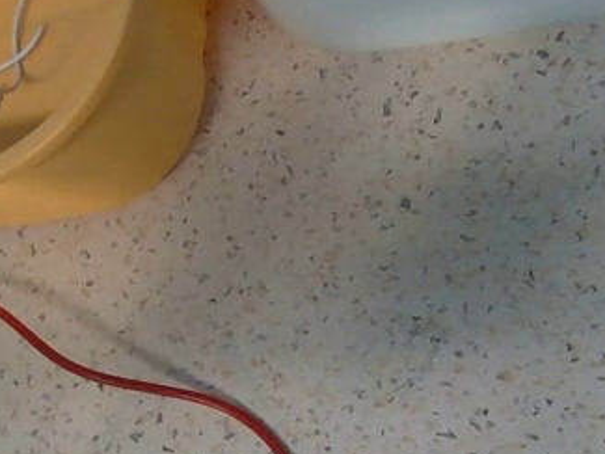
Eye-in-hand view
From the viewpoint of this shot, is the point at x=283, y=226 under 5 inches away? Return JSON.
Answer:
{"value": false}
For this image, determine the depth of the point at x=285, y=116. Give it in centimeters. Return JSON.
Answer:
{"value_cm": 24.0}
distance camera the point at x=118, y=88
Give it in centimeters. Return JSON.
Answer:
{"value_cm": 18.9}
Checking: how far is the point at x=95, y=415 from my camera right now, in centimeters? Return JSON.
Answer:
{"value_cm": 23.1}
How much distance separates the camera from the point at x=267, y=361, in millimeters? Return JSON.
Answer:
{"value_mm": 218}
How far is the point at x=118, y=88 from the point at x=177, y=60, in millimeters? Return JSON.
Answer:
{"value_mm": 31}
